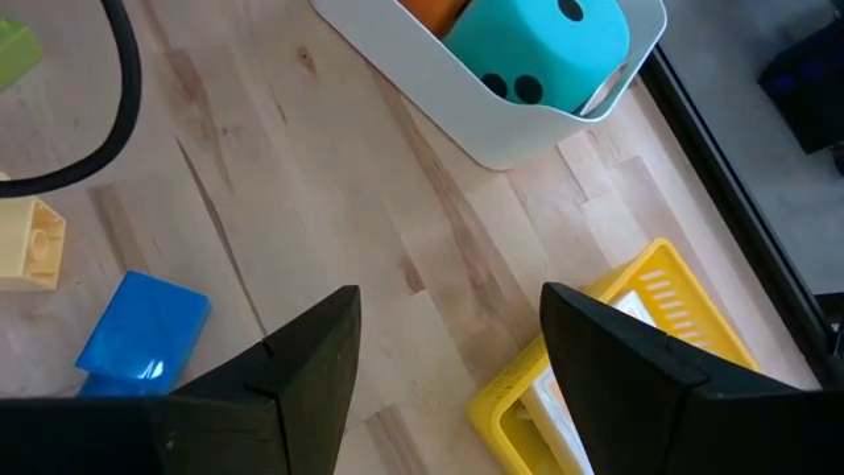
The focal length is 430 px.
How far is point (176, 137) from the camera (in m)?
0.22
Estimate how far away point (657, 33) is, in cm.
25.8
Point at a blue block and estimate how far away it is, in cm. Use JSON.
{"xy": [141, 342], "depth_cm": 16.0}
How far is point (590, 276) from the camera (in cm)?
28.9
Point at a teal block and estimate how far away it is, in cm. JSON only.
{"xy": [543, 48], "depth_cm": 21.2}
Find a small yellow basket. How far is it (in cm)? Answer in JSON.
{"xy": [657, 276], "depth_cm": 25.3}
